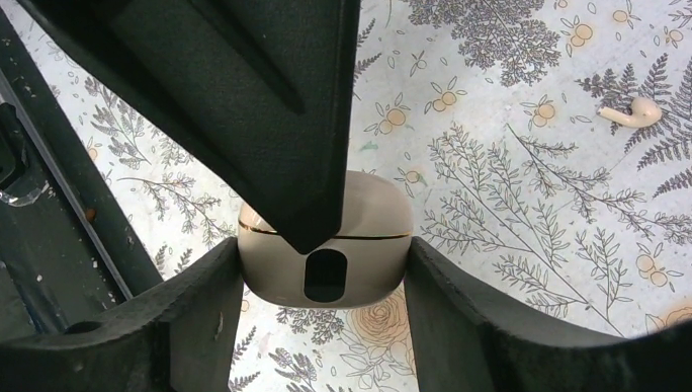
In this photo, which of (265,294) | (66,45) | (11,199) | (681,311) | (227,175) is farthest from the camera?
(11,199)

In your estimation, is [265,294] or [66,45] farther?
[265,294]

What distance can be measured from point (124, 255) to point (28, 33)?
23.0cm

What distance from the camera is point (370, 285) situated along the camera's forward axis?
0.434ft

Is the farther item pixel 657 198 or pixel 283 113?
pixel 657 198

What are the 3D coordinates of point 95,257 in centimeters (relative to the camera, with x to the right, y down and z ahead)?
(-18.6, 4.6, 31.5)

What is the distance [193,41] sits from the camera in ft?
0.278

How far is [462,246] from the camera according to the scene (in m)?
0.274

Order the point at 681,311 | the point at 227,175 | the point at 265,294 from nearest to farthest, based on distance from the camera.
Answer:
1. the point at 227,175
2. the point at 265,294
3. the point at 681,311

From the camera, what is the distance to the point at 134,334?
0.068 metres

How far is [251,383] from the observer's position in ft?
0.909

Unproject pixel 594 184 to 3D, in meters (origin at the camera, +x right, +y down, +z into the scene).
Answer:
(0.149, -0.007, 0.269)

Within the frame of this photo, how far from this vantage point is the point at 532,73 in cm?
28.9

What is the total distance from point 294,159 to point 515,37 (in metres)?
0.255

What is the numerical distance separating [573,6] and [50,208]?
1.331 feet

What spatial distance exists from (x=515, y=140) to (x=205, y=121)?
235mm

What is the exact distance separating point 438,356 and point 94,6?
0.102 meters

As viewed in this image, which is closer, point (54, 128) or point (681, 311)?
point (681, 311)

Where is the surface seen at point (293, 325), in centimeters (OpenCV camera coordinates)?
(-3.4, 8.3, 28.0)

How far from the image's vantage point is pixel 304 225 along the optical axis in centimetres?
10.6

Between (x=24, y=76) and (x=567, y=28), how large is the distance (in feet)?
1.415

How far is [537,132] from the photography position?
281mm

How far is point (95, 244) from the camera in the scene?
0.319 metres
